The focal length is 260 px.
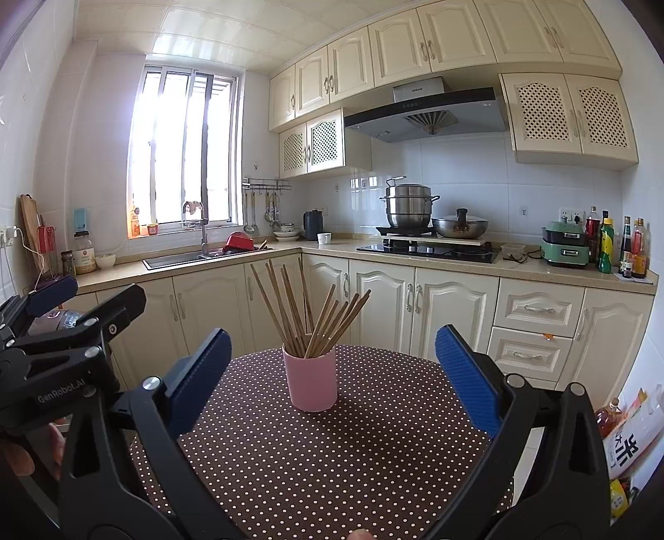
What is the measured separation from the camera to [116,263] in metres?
1.23

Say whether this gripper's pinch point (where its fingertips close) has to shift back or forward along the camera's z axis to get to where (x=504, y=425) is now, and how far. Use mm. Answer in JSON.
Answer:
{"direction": "back", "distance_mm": 84}

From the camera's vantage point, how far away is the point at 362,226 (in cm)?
207.1

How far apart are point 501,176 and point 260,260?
61.49 inches

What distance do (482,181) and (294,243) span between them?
1.41m

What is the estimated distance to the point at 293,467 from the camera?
24.1cm

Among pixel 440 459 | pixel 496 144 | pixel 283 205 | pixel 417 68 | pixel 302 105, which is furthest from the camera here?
pixel 283 205

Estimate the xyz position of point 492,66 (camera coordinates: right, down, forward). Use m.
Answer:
(0.792, -0.945, 0.824)

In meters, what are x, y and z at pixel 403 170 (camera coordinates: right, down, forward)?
(0.501, -0.617, 1.735)

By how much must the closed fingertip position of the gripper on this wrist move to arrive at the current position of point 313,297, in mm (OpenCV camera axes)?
(-135, 246, 1575)

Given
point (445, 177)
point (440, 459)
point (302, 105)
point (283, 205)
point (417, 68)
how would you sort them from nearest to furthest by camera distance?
1. point (440, 459)
2. point (417, 68)
3. point (445, 177)
4. point (302, 105)
5. point (283, 205)

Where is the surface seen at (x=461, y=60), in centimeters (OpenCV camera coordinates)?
(65.7, -100.0, 90.5)

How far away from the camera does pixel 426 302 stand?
115.3 centimetres

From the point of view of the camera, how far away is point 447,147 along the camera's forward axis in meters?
1.47

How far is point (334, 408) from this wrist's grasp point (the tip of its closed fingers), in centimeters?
31.6

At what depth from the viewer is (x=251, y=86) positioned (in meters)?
1.83

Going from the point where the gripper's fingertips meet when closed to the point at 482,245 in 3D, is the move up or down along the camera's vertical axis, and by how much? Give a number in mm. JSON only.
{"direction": "up", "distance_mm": 83}

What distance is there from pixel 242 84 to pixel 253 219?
1.25 meters

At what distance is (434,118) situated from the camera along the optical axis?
48.13 inches

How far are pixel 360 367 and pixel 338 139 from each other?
62.94 inches

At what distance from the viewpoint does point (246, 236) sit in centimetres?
166.7

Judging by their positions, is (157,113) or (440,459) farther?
(157,113)

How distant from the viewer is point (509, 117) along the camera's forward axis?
0.91m

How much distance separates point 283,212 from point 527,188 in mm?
1939

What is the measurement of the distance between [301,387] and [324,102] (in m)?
1.77

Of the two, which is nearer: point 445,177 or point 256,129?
point 445,177

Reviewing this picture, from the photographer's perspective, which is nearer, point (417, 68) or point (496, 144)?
point (417, 68)
